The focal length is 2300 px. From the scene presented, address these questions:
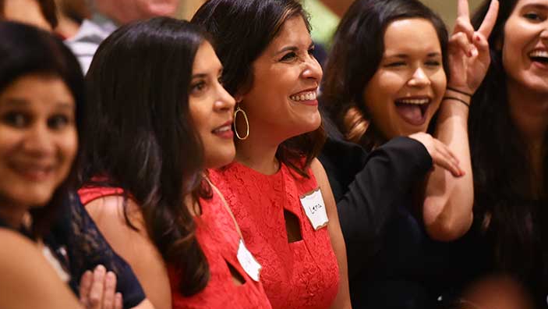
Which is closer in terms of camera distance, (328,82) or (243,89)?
(243,89)

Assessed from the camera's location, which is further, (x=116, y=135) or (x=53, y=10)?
(x=53, y=10)

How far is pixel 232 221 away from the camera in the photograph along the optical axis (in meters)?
4.39

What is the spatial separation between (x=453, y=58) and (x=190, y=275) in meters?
2.33

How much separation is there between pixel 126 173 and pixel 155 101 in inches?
5.3

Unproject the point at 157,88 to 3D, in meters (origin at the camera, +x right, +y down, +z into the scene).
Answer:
(-0.20, -0.11, 3.96)

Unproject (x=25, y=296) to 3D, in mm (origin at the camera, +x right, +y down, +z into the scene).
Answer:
(-308, 176, 2864)

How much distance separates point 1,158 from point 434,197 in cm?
288

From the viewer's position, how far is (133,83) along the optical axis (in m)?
3.95

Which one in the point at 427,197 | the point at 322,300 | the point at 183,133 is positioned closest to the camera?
the point at 183,133

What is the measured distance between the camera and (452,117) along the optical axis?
6.03 m

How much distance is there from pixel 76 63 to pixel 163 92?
80 cm

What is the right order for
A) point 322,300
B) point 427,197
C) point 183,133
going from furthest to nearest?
point 427,197, point 322,300, point 183,133

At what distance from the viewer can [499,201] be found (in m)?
6.07

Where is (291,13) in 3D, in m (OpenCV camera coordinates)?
(0.04, -0.30, 4.92)

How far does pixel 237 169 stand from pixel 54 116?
5.85ft

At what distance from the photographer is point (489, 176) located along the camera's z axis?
614cm

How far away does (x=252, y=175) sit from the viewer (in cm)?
489

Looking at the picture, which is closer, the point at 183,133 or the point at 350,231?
the point at 183,133

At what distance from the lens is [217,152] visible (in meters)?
4.25

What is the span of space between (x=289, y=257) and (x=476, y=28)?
1856 mm

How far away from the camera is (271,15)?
4.87 m

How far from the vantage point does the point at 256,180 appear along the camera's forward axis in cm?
488
